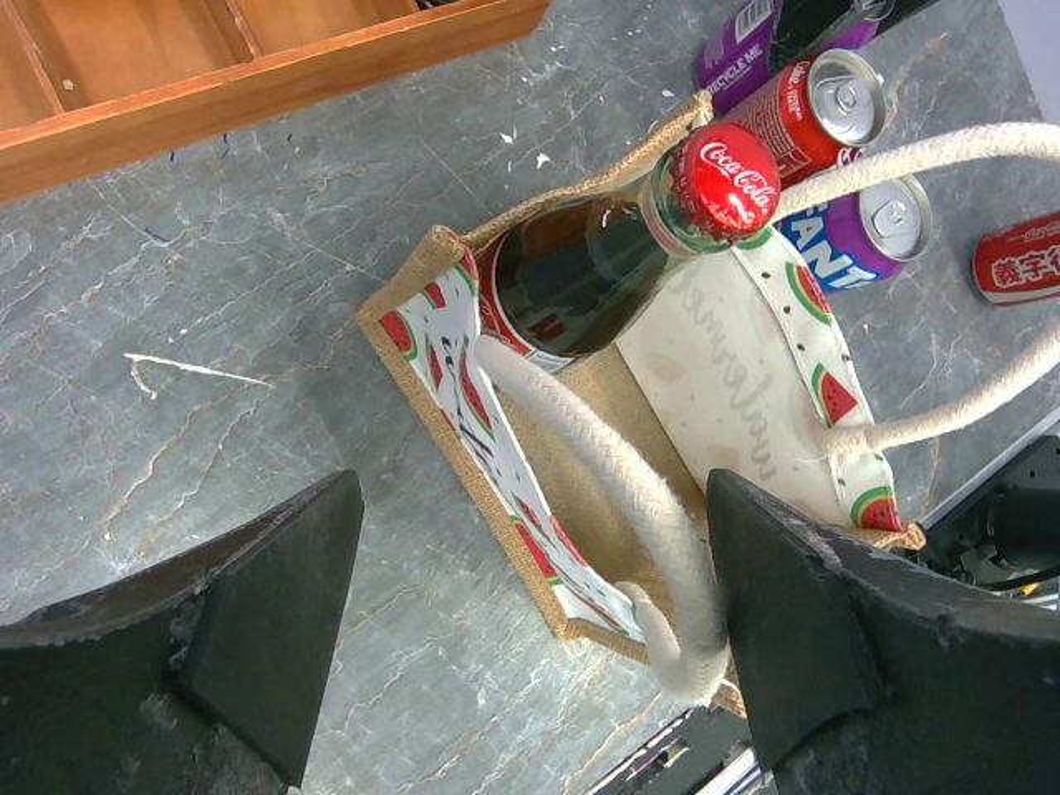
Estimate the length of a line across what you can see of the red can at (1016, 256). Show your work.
Actual size ≈ 6.1 cm
Edge pixels: (1016, 226), (1016, 303)
Apparent size = 303 - 226 = 77 px
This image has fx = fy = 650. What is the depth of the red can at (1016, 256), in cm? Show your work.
Distance = focal length * actual size / apparent size = 650 * 6.1 / 77 = 51.5 cm
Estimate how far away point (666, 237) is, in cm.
16.2
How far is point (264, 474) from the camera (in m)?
0.328
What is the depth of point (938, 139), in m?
0.212
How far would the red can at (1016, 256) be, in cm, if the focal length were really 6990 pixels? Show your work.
Distance = focal length * actual size / apparent size = 6990 * 6.1 / 77 = 553.8 cm
